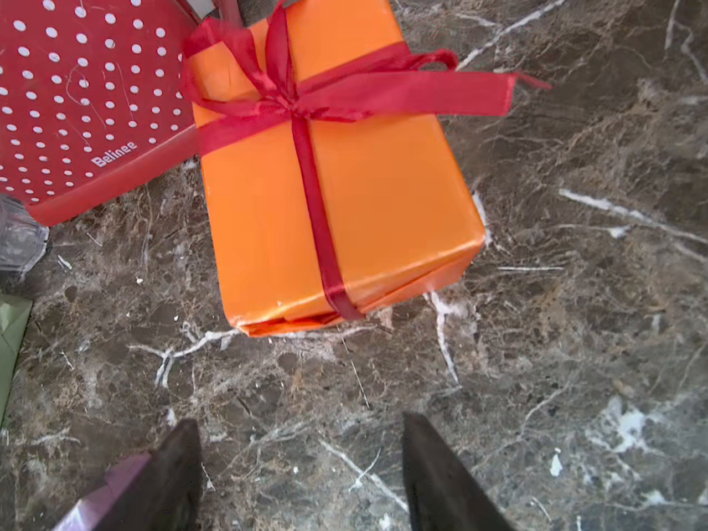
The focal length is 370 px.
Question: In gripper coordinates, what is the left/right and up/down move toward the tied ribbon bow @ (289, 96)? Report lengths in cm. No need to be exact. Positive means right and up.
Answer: (-1, +5)

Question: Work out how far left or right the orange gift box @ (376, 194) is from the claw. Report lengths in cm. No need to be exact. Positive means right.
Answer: +4

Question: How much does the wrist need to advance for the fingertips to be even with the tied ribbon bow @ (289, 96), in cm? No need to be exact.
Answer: 16

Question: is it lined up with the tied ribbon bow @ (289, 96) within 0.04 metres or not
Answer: no

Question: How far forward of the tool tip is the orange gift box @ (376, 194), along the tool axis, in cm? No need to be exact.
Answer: 12

